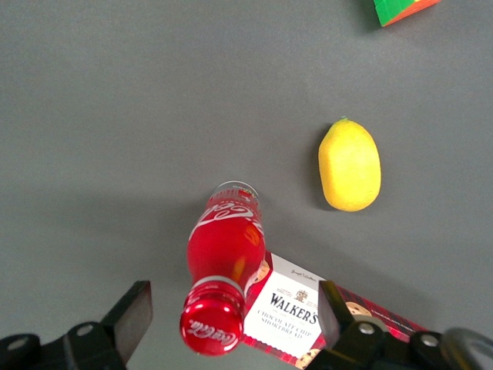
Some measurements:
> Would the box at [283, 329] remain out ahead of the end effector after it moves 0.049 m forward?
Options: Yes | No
Yes
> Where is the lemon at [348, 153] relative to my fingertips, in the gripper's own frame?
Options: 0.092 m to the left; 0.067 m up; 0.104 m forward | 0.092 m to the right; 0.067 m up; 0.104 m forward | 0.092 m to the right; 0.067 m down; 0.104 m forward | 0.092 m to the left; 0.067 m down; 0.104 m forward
0.092 m to the right; 0.067 m up; 0.104 m forward
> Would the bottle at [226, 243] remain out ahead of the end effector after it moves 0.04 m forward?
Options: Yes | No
No
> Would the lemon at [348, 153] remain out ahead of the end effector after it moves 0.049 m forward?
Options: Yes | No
Yes
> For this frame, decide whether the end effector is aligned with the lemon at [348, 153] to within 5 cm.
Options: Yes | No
No
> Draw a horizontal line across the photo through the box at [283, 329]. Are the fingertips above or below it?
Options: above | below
above
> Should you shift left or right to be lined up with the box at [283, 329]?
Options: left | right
right
